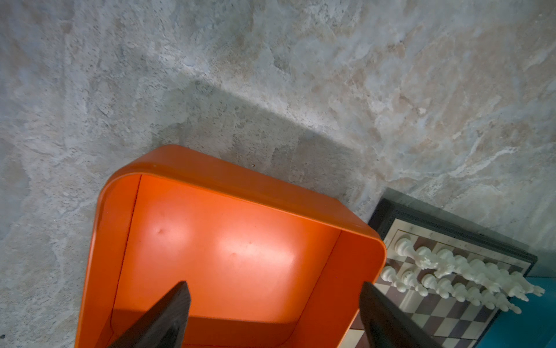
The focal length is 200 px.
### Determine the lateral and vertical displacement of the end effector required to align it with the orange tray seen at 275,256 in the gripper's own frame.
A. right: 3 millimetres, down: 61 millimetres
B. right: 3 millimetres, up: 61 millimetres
A

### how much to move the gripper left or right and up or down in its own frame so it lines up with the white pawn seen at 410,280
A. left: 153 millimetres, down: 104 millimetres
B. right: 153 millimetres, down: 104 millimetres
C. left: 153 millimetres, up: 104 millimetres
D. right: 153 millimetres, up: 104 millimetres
B

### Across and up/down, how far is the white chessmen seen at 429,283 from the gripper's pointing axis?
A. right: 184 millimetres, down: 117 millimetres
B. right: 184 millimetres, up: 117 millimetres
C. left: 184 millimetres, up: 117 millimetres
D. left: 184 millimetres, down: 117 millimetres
A

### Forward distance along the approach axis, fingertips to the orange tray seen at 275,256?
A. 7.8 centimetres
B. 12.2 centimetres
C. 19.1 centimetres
A

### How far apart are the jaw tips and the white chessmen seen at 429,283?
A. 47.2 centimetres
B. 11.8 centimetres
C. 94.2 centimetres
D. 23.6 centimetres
D

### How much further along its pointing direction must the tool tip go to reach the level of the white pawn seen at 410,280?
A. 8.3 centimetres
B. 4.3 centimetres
A

